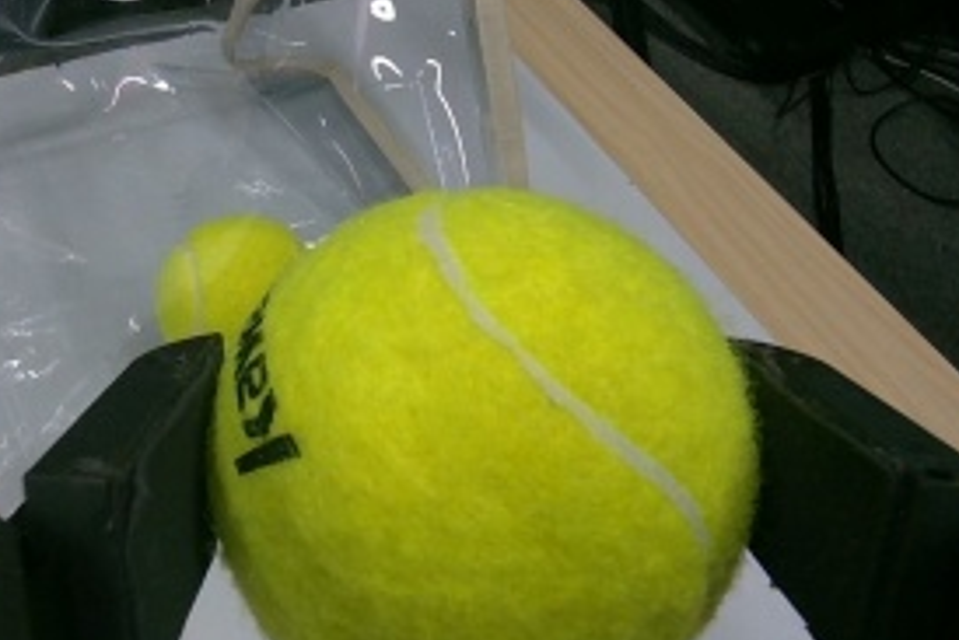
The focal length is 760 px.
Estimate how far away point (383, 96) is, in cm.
42.0
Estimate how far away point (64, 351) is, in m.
0.320
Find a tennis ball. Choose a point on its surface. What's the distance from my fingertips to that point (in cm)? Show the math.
Where the fingertips would meet: pixel (468, 386), depth ~ 11.2 cm
Tennis ball: pixel (484, 484), depth ~ 6.9 cm
Ahead = object depth - fingertip depth = 6.9 - 11.2 = -4.3 cm
Right of the fingertips ~ -0.2 cm
Down from the fingertips ~ 0.6 cm
Straight-line distance = sqrt(ahead**2 + right**2 + down**2) = sqrt((-4.3)**2 + (-0.2)**2 + 0.6**2) = 4.3 cm
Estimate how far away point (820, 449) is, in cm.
7.8
